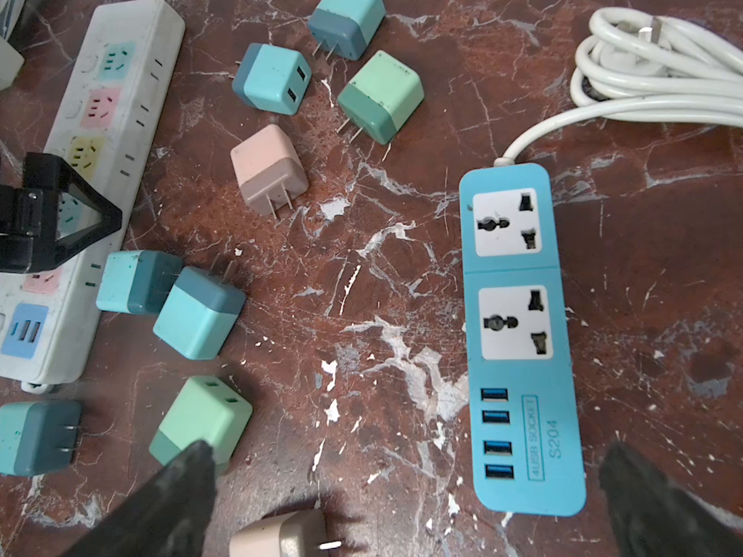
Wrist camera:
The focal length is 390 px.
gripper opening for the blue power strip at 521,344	48 millimeters
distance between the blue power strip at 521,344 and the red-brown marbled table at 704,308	102 millimeters
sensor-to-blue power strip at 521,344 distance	193 millimeters
